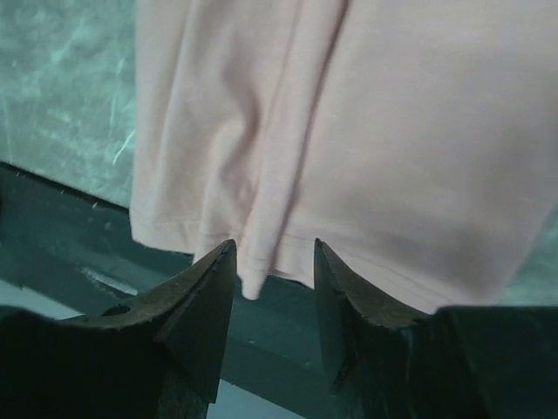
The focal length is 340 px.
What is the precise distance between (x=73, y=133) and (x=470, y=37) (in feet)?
0.83

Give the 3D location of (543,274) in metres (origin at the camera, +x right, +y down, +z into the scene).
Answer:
(0.129, 0.033, 0.170)

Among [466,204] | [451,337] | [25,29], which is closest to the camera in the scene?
[451,337]

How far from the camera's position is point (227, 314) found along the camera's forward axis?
13.1 centimetres

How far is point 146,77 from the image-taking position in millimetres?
201

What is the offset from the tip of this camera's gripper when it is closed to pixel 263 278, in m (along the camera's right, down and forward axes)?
(-0.009, 0.026, 0.067)

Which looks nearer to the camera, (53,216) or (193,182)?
(193,182)

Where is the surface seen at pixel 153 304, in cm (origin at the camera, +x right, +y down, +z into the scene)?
(-3.2, 2.3, 8.2)

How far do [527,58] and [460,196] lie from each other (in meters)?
0.07

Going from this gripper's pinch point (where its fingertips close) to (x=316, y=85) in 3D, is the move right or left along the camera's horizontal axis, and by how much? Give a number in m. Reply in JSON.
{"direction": "right", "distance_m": 0.021}

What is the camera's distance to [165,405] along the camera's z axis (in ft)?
0.24

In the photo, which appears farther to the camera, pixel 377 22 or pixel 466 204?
pixel 466 204

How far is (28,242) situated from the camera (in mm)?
303

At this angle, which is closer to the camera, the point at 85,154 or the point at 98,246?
the point at 85,154

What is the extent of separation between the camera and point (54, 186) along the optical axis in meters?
0.27

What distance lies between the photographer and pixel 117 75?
0.700 ft

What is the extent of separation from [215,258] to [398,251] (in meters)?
0.11

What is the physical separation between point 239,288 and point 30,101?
0.20 m

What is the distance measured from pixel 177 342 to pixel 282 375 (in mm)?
205

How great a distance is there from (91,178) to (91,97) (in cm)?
6.1

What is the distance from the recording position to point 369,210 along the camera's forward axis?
7.46 inches

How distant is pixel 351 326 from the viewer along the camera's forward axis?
68mm

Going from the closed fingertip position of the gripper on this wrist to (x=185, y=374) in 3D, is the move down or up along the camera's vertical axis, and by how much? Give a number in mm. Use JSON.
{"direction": "down", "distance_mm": 20}

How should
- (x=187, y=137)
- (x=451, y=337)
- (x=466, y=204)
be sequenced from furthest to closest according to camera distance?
(x=187, y=137), (x=466, y=204), (x=451, y=337)

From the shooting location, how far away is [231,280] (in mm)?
140

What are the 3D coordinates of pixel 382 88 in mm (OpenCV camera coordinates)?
(46, -57, 163)

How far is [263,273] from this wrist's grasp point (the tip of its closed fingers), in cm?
7.0
